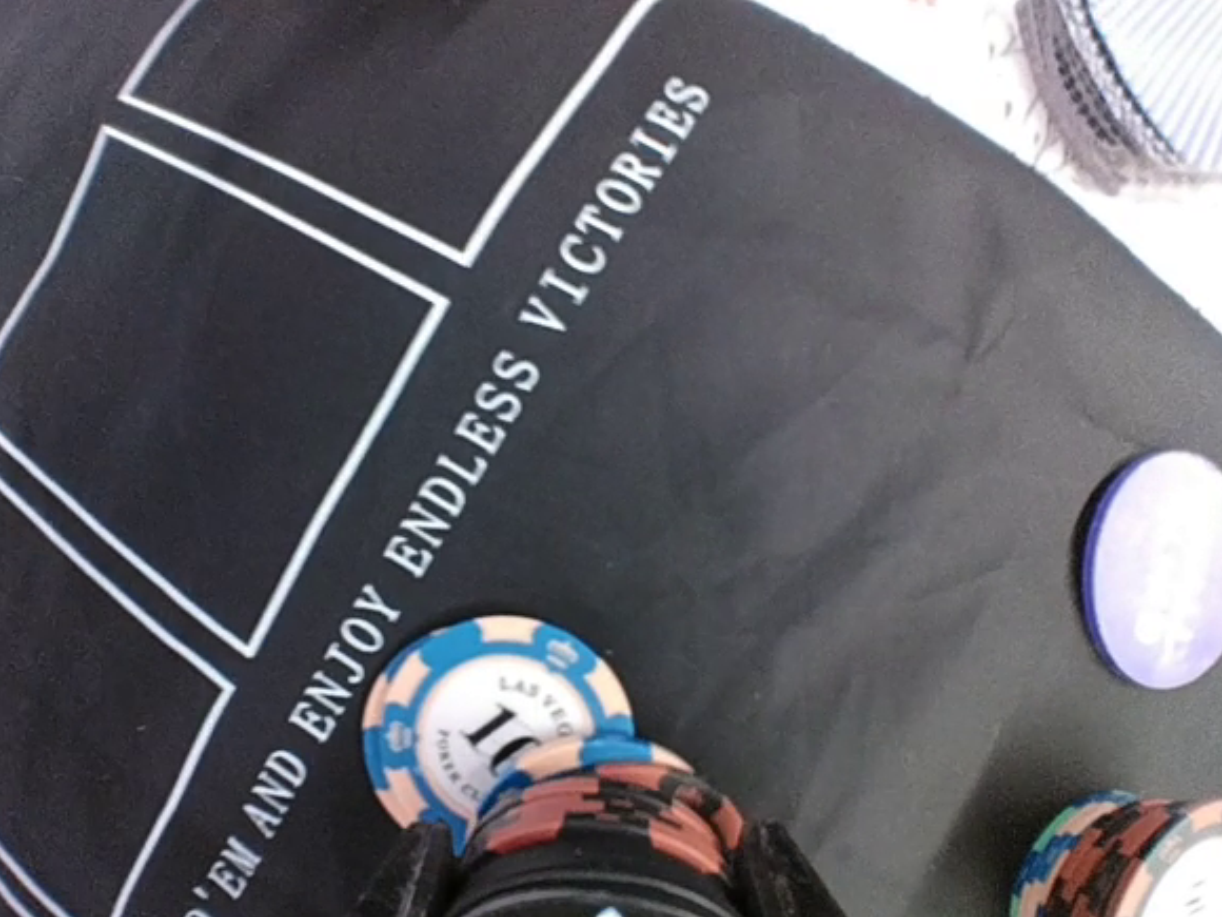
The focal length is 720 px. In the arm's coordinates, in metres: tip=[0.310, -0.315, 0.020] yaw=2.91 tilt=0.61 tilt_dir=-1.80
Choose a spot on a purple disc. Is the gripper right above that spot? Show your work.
Purple disc: at (1170, 536)
Spot straight below the gripper: (596, 858)
Error right in the picture ≈ 0.112 m
Error up in the picture ≈ 0.045 m
Picture right, in the arm's axes = (cos(yaw), sin(yaw)) = (cos(2.91), sin(2.91)) = (-0.973, 0.230)
Picture up, in the arm's axes = (-sin(yaw), cos(yaw)) = (-0.230, -0.973)
Move = error right × picture right + error up × picture up = 0.112 × (-0.973, 0.230) + 0.045 × (-0.230, -0.973) = (-0.119, -0.018) m
Goal = tip + move = (0.310, -0.315) + (-0.119, -0.018) = (0.191, -0.333) m
Length of the move = √((-0.119)² + (-0.018)²) = 0.120 m
Lined up (within 0.02 m)? 0.120 ≥ 0.02, so no
